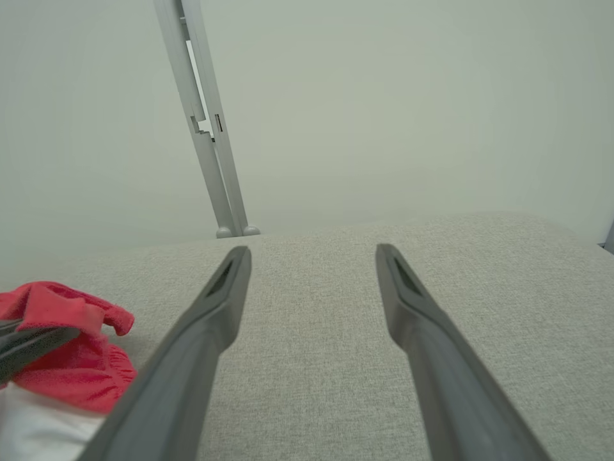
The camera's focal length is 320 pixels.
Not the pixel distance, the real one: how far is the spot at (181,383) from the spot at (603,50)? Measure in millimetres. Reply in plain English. The actual distance between the spot at (181,383) and the spot at (603,50) is close to 878 mm.
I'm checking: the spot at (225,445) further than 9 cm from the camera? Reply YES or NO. YES
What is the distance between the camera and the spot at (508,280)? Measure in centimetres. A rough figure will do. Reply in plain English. Along the camera's viewing axis, the spot at (508,280) is 31 cm out.
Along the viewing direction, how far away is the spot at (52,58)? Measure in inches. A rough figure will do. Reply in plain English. The spot at (52,58) has a depth from the camera of 23 in.
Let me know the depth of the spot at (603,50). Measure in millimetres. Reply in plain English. The range from the camera to the spot at (603,50) is 587 mm.
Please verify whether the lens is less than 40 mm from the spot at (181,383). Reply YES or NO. NO
